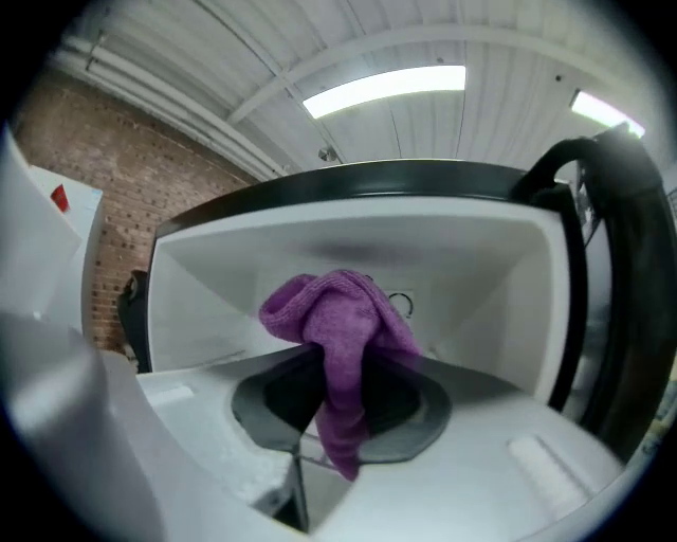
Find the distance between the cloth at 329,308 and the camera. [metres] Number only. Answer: 0.090
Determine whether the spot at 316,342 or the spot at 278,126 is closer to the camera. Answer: spot at 316,342
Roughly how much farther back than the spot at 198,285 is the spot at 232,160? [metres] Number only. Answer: 1.112
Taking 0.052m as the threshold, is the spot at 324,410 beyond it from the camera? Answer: yes
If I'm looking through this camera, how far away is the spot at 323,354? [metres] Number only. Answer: 0.086
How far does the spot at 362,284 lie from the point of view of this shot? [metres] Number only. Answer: 0.091
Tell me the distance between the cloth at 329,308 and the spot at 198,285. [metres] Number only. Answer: 0.244
